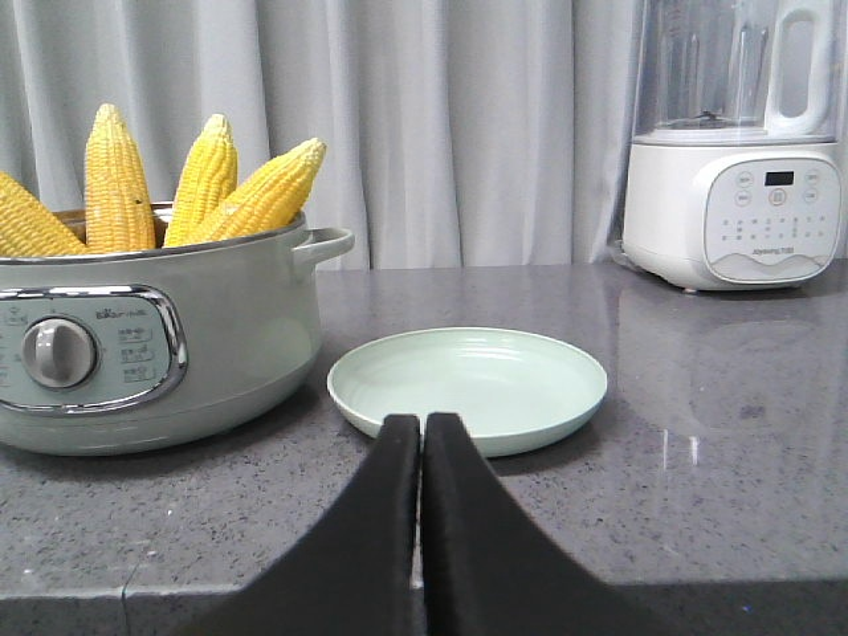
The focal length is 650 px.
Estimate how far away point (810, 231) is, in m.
0.700
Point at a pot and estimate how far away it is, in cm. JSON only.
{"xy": [147, 345], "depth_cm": 37.5}
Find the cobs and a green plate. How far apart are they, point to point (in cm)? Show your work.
Cobs: at (117, 179), depth ≈ 52.5 cm
Green plate: at (467, 387), depth ≈ 49.5 cm
Gap across the image ≈ 32.2 cm
Depth gap = 52.5 − 49.5 = 3.0 cm
Total distance = √(gap across the image² + depth gap²) = √(32.2² + 3.0²) = 32.3 cm
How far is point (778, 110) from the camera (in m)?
0.725
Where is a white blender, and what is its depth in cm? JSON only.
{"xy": [732, 147], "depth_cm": 69.3}
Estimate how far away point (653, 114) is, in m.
0.822
